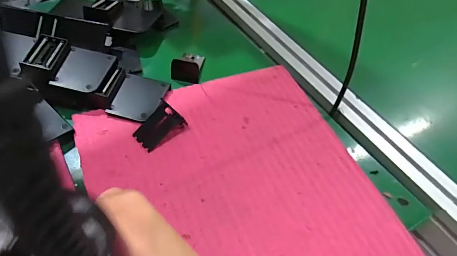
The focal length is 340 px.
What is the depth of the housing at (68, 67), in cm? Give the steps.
Opposite edges: (19, 64), (113, 95)
Real size ≈ 12.7 cm
Size in pixels = sqrt((113 - 19)^2 + (95 - 64)^2) = 99 px
Distance from the camera = focal length * real size / size in pixels = 340 * 12.7 / 99 = 43.6 cm
